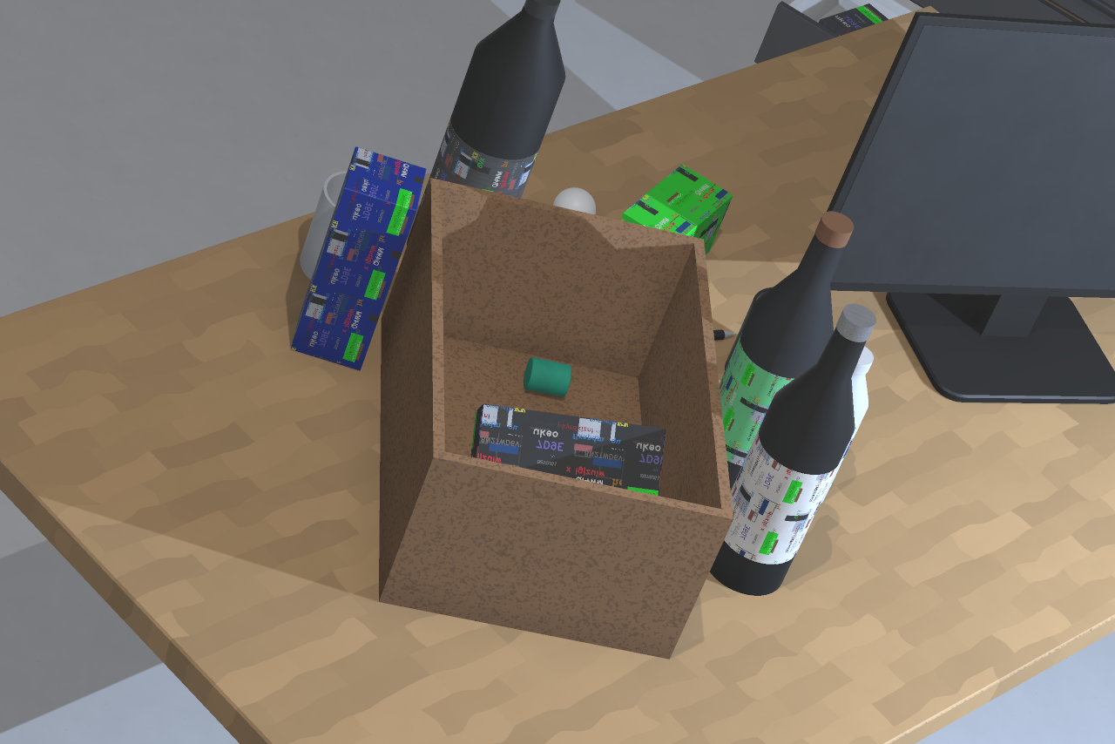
**Question:** farther from camera: the spot at column 363, row 45 than the monitor near column 990, row 204? Answer in JSON.
**Answer:** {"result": true}

**Question:** The bottle near column 780, row 339 — depth? (in m) Answer in JSON.
**Answer:** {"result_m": 3.07}

**Question:** How far away from the viewer does the spot at column 500, row 206 sit? (in m) Answer in JSON.
**Answer:** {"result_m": 3.13}

**Question:** Which one is more in the foreground, the spot at column 1088, row 159 or the spot at column 497, row 500? Answer in JSON.
**Answer:** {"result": "spot at column 497, row 500"}

**Question:** distance from camera to the spot at column 915, row 233? (in m) Answer in JSON.
**Answer:** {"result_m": 3.33}

**Question:** how far is it the box near column 358, row 258 to the bottle near column 780, row 339
(in m) Answer in JSON.
**Answer:** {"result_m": 0.38}

**Question:** What's the depth to the box near column 358, row 258? (in m) Answer in JSON.
**Answer:** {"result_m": 3.08}

**Question:** How far off is the spot at column 1027, row 648 from the monitor near column 990, row 204? (in m) Answer in JSON.
**Answer:** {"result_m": 0.45}

